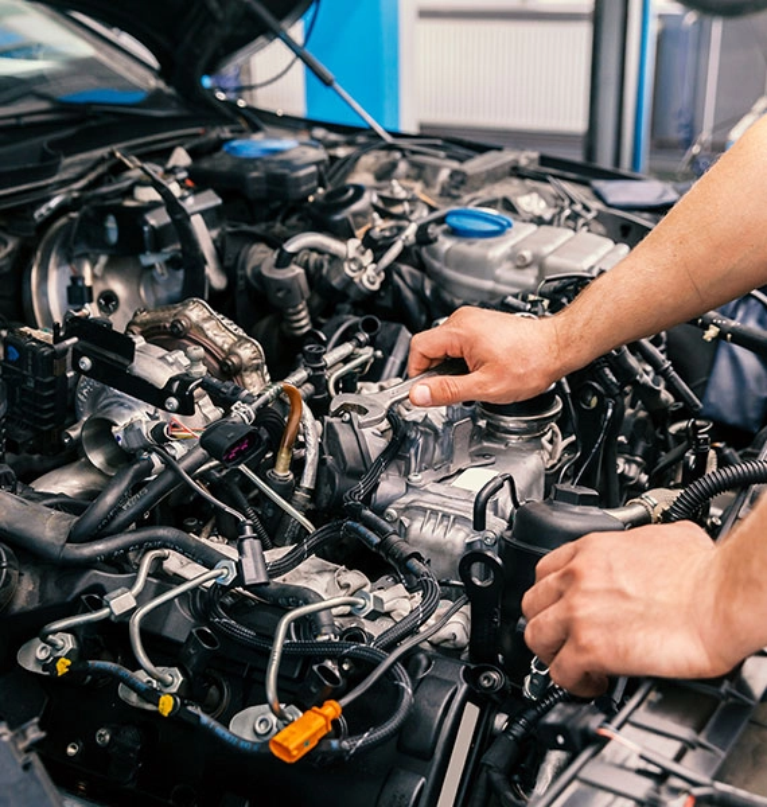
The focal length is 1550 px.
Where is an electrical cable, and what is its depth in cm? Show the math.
Position in the image: (403, 651)
Edge pixels: (341, 704), (467, 597)
Span in the image = sqrt((467 - 341)^2 + (704 - 597)^2) = 165 px
Real span ≈ 14.8 cm
Depth = focal length * real span / span in the image = 1550 * 14.8 / 165 = 139.0 cm
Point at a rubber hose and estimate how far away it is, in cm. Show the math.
Position in the image: (156, 491)
Edge pixels: (105, 534), (205, 451)
Span in the image = sqrt((205 - 105)^2 + (534 - 451)^2) = 130 px
Real span ≈ 13.1 cm
Depth = focal length * real span / span in the image = 1550 * 13.1 / 130 = 156.2 cm
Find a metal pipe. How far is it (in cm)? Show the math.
Position in the image: (281, 642)
Edge pixels: (267, 702), (331, 597)
Span in the image = sqrt((331 - 267)^2 + (702 - 597)^2) = 123 px
Real span ≈ 10.9 cm
Depth = focal length * real span / span in the image = 1550 * 10.9 / 123 = 137.4 cm
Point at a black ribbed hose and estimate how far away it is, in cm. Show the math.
Position in the image: (331, 652)
Edge pixels: (213, 604), (404, 720)
Span in the image = sqrt((404 - 213)^2 + (720 - 604)^2) = 223 px
Real span ≈ 20.4 cm
Depth = focal length * real span / span in the image = 1550 * 20.4 / 223 = 141.8 cm
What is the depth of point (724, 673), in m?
1.268
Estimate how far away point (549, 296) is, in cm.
188.9
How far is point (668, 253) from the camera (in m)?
1.710
